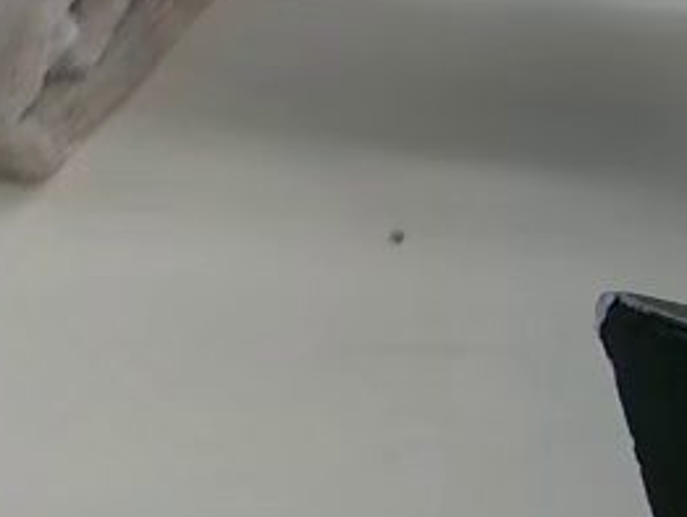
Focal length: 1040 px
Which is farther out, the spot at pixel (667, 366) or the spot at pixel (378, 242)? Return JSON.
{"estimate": "spot at pixel (378, 242)"}
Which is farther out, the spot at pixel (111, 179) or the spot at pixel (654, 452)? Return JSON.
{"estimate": "spot at pixel (111, 179)"}
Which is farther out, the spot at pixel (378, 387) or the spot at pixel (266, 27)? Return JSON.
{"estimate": "spot at pixel (266, 27)"}
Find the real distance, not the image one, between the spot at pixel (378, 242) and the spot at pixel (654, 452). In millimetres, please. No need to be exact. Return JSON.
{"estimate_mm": 179}
